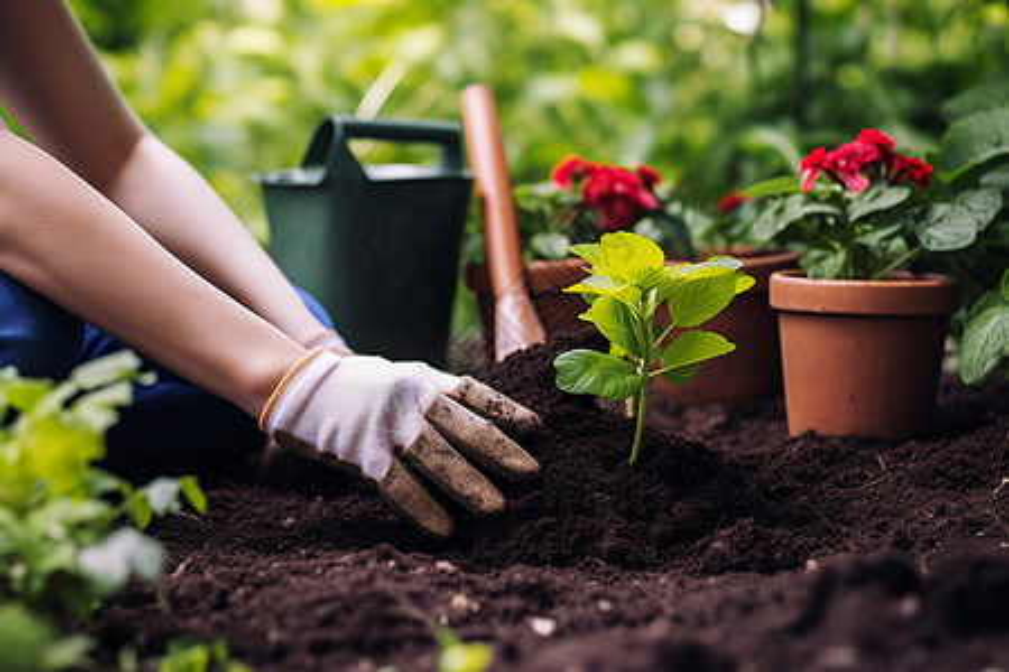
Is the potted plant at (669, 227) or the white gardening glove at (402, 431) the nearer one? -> The white gardening glove
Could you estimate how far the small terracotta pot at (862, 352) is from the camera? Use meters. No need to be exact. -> About 1.1 m
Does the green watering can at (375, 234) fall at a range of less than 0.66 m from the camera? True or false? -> False
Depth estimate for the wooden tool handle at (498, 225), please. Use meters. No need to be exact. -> About 1.3 m
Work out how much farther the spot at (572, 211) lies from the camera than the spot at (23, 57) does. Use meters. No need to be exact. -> About 0.2 m
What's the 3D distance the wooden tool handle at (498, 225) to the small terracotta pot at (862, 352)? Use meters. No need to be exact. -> About 0.4 m
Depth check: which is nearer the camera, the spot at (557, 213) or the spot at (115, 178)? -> The spot at (115, 178)
